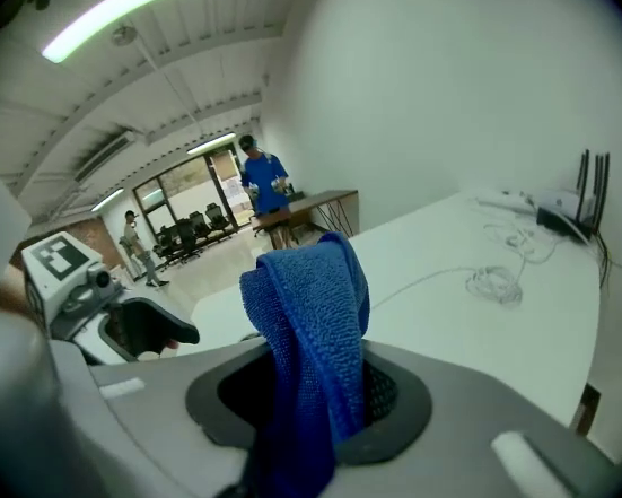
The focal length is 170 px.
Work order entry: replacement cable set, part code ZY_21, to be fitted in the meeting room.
Operator: So how far away from us is the cloth at (313, 355) in this picture? In mm, please.
Robot: 63 mm.
Operator: In this picture, how far from the camera is the spot at pixel (198, 143)? In mm, please.
Robot: 3519 mm.
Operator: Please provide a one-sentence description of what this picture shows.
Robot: A gripper holds a blue cloth near a white table in a room where two people are standing in the background.
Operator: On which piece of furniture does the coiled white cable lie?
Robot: The coiled white cable lies on the white table.
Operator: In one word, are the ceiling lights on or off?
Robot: On
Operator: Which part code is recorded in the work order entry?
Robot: The part code recorded in the work order entry is ZY_21.
Operator: Which is nearer to us in this shot, the spot at pixel (391, 118) or the spot at pixel (228, 146)?
Robot: The spot at pixel (391, 118).
